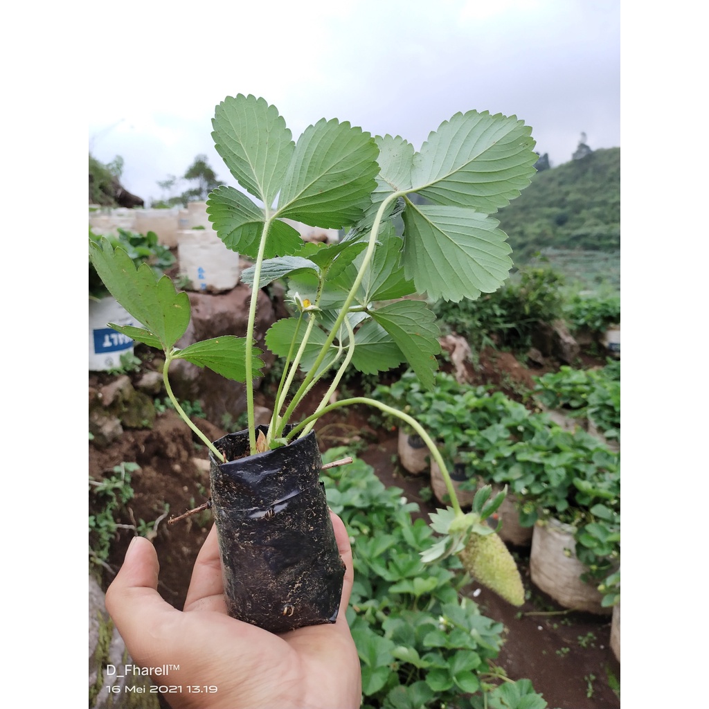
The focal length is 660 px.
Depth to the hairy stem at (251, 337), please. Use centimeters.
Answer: 30.8
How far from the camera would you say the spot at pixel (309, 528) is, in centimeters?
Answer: 31.8
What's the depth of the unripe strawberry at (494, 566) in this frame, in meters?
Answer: 0.339
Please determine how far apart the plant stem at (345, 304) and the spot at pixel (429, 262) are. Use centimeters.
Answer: 5.7
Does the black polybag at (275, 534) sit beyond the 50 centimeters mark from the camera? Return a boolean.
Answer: False
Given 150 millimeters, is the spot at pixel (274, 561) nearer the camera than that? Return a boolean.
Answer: False
